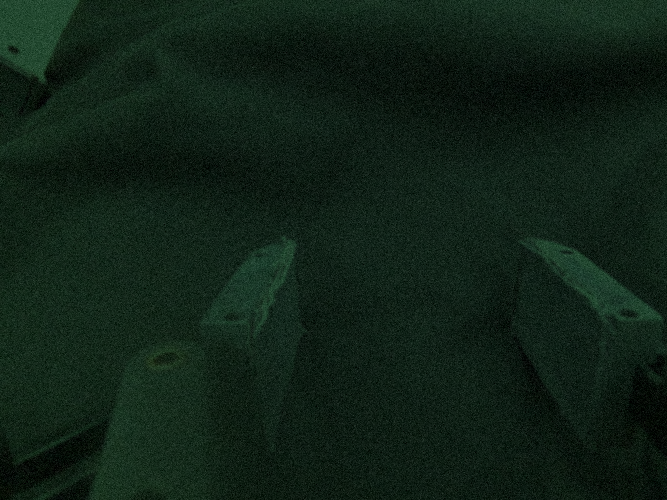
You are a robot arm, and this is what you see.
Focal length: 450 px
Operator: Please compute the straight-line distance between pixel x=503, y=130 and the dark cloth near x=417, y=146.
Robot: About 3.3 centimeters
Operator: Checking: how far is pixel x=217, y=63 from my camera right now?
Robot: About 17.3 centimeters
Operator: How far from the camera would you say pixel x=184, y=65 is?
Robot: About 17.1 centimeters
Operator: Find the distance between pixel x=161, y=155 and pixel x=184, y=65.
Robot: About 3.5 centimeters
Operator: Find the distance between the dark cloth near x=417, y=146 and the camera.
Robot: About 16.5 centimeters
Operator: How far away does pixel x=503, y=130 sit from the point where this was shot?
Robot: About 16.3 centimeters
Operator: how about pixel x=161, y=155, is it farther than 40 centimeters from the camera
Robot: No
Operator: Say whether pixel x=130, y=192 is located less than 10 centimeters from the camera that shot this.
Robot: No
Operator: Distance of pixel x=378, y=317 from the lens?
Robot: About 13.7 centimeters
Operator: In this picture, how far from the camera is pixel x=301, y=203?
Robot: About 16.0 centimeters
